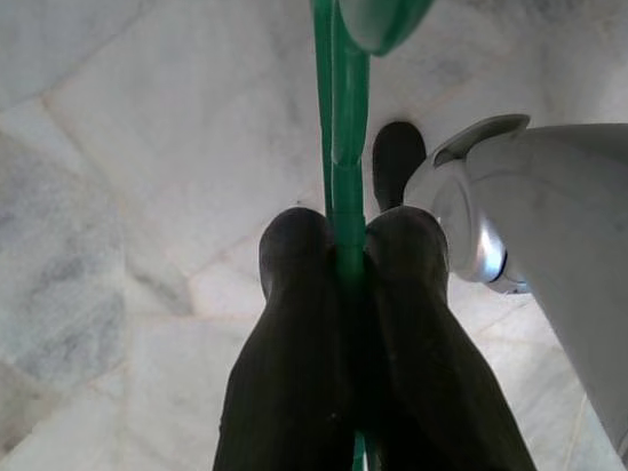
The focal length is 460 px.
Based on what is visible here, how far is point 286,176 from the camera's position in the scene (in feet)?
1.93

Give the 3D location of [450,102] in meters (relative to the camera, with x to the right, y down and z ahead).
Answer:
(0.166, -0.163, 0.562)

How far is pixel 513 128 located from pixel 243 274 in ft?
1.46

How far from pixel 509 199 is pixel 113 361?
625 millimetres

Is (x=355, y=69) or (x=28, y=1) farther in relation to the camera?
(x=28, y=1)

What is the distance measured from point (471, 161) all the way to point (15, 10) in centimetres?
58.5

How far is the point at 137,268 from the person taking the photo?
0.64m

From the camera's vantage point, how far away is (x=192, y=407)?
0.68 metres

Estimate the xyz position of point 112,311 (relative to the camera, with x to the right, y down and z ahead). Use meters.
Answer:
(-0.290, 0.109, 0.650)

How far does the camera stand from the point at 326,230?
0.09 m

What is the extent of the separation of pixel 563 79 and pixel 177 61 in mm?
471

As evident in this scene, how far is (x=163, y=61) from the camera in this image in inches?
22.20

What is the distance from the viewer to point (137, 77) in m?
0.57

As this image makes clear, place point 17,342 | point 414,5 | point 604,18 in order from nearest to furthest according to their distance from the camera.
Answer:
1. point 414,5
2. point 604,18
3. point 17,342

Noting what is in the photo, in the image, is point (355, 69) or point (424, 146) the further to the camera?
point (424, 146)

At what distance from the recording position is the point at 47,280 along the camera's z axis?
0.65 meters

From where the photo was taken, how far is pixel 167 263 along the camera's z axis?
2.078 feet

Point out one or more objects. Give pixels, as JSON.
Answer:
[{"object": "thin green hanger", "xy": [335, 98]}]
